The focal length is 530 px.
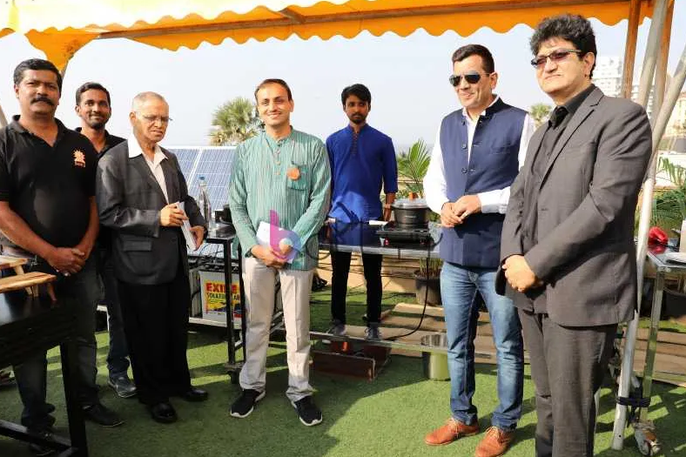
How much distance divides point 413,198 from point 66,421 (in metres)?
2.62

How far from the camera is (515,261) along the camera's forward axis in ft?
6.99

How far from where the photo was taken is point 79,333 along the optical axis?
127 inches

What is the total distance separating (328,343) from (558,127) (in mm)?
3060

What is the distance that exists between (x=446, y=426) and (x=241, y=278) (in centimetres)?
176

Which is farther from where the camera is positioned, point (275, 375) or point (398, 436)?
point (275, 375)

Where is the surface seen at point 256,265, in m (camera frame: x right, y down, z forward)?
(-0.52, 0.23, 3.20)

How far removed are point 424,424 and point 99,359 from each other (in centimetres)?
272

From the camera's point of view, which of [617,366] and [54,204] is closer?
[54,204]

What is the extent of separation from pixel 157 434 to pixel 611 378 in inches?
120

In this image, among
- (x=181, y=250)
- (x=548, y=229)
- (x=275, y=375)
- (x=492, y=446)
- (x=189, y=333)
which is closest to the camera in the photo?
(x=548, y=229)

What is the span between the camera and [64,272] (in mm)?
2989

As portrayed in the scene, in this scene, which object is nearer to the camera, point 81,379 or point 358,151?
point 81,379

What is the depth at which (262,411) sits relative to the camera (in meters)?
3.37

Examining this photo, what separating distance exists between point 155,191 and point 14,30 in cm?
167

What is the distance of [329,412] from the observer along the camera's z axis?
3.34 metres

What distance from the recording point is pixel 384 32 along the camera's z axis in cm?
426

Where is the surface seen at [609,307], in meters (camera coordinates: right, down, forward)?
(0.98, 0.29, 1.91)

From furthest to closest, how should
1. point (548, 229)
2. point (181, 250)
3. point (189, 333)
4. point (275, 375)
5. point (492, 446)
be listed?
point (189, 333) → point (275, 375) → point (181, 250) → point (492, 446) → point (548, 229)

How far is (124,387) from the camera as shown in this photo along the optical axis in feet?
11.9

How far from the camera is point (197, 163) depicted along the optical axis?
5729 mm

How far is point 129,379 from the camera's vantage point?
12.2ft

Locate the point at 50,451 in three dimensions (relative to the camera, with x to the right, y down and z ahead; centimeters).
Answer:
(-157, 120, 286)
